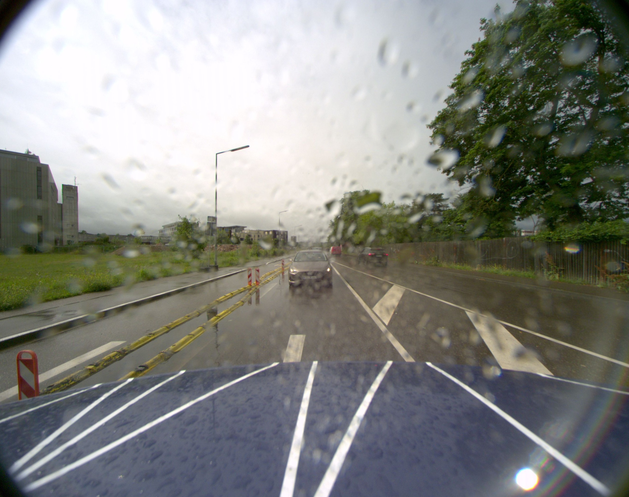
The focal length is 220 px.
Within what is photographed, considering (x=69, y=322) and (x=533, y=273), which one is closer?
(x=69, y=322)

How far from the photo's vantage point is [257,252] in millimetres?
29899

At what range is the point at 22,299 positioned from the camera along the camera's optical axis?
566 centimetres

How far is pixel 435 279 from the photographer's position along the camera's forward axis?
18.5 meters

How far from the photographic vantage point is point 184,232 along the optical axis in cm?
2604

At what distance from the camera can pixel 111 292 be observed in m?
7.96

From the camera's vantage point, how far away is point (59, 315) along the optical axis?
539 cm

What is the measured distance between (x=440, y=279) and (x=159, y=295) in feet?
62.1

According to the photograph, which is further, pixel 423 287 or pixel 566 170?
pixel 566 170

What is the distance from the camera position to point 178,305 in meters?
6.78

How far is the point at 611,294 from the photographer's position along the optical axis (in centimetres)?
784

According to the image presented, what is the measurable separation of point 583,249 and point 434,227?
201ft

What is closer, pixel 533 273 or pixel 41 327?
pixel 41 327

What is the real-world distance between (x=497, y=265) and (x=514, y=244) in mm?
1558

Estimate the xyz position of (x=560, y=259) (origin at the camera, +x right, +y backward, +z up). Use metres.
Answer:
(10.97, -9.90, -0.38)

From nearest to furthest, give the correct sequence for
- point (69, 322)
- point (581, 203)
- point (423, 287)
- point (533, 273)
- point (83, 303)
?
point (69, 322)
point (83, 303)
point (423, 287)
point (533, 273)
point (581, 203)

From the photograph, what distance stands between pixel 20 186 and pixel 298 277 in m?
88.5

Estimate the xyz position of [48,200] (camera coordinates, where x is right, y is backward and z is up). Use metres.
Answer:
(-70.70, -58.53, 13.41)

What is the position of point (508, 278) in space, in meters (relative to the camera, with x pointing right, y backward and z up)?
(10.06, -11.54, -1.43)

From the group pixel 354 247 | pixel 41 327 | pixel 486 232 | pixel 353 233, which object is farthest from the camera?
pixel 486 232

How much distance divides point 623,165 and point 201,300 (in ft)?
86.3

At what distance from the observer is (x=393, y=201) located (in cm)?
3445

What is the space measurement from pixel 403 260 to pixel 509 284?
1305 centimetres
